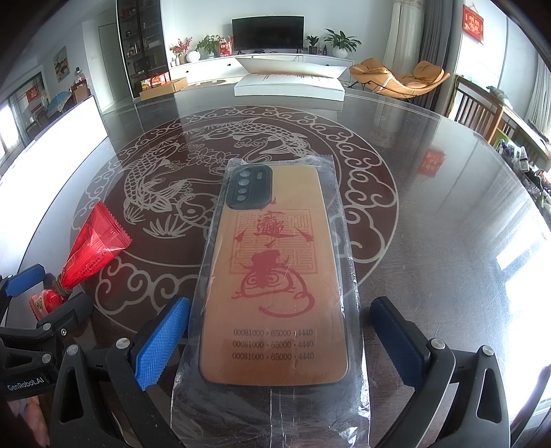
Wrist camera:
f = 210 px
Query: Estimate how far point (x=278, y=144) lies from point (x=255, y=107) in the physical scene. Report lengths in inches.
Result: about 5.1 inches
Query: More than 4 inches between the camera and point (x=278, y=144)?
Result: yes
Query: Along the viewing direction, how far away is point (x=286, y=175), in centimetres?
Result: about 13.2 centimetres
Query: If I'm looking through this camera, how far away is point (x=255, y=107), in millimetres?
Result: about 285 millimetres
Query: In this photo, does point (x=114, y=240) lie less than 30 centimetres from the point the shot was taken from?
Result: yes
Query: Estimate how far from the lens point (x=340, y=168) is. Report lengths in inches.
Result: about 7.4 inches
